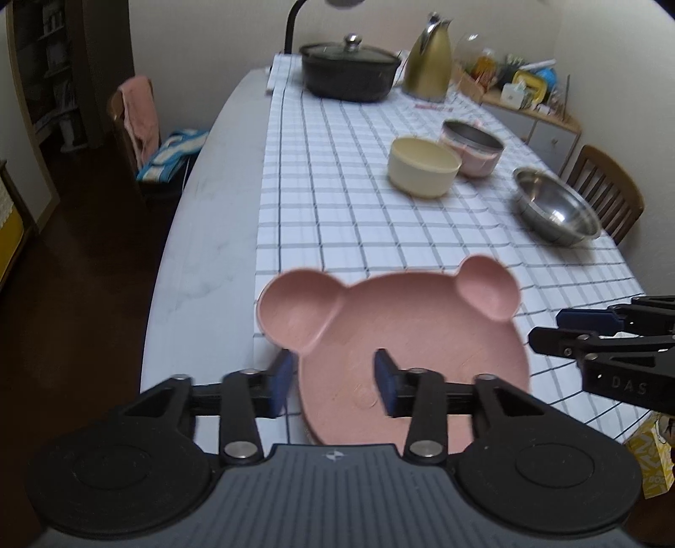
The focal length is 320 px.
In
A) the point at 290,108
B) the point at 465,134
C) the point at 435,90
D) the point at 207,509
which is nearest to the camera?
the point at 207,509

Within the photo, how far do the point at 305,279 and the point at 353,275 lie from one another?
0.098 metres

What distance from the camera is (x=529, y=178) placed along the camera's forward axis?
477 millimetres

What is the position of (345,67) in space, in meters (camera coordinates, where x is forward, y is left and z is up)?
(0.610, -0.026, 0.493)

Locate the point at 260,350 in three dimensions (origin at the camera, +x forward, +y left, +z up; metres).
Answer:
(0.273, 0.066, -0.063)

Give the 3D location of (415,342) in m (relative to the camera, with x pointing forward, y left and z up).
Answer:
(0.261, -0.070, -0.053)

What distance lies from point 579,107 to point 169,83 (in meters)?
1.734

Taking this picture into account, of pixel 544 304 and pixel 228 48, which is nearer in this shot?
pixel 544 304

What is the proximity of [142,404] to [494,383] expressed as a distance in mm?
107

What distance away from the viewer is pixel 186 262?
330 millimetres

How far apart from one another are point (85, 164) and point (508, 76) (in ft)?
9.251

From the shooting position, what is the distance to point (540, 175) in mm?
475

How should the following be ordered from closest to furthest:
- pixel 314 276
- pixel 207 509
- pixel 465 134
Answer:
pixel 207 509 → pixel 314 276 → pixel 465 134

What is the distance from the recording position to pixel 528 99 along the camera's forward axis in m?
0.890

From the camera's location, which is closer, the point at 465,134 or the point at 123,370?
the point at 465,134

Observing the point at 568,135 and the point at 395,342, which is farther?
the point at 568,135

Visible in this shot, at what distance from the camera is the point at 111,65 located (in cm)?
152.1

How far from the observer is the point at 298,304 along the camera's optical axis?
0.825 ft

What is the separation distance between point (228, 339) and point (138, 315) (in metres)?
1.040

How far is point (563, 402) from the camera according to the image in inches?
9.99

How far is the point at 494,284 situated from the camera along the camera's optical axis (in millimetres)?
278

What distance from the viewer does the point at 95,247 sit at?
4.146 feet

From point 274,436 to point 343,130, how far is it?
21.79 inches
